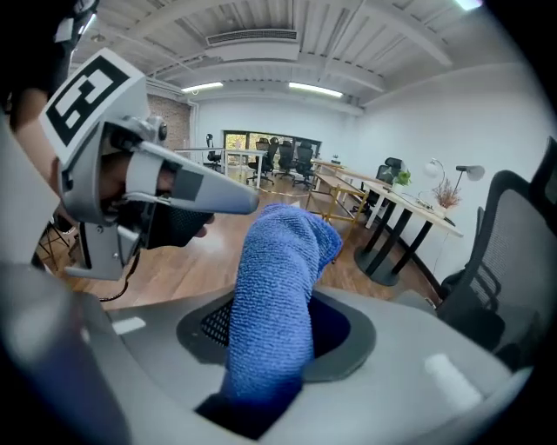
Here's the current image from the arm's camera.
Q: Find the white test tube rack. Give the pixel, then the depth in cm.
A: Not in this picture.
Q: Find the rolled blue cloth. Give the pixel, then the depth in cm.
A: column 278, row 304, 5.5 cm
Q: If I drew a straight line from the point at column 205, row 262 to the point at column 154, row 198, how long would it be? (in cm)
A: ~109.8 cm.
